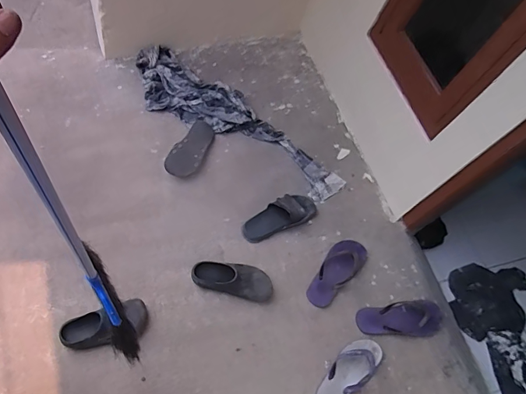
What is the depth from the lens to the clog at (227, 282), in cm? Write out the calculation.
Edge pixels: (192, 267), (273, 289)
True size across the view ≈ 26.0 cm
Size in the image = √((273 − 192)² + (289 − 267)²) = 84 px
Focal length ≈ 390 px
Depth = focal length × true size ÷ size in the image = 390 × 26.0 ÷ 84 = 120.7 cm
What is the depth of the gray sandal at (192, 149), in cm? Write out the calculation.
Edge pixels: (208, 124), (173, 176)
True size across the view ≈ 22.3 cm
Size in the image = √((208 − 173)² + (176 − 124)²) = 63 px
Depth = focal length × true size ÷ size in the image = 390 × 22.3 ÷ 63 = 138.0 cm
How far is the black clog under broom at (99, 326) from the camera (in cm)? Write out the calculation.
Edge pixels: (59, 339), (149, 314)
True size across the view ≈ 27.2 cm
Size in the image = √((149 − 59)² + (339 − 314)²) = 93 px
Depth = focal length × true size ÷ size in the image = 390 × 27.2 ÷ 93 = 114.1 cm
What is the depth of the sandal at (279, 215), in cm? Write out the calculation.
Edge pixels: (242, 231), (314, 201)
True size across the view ≈ 26.4 cm
Size in the image = √((314 − 242)² + (231 − 201)²) = 78 px
Depth = focal length × true size ÷ size in the image = 390 × 26.4 ÷ 78 = 132.0 cm
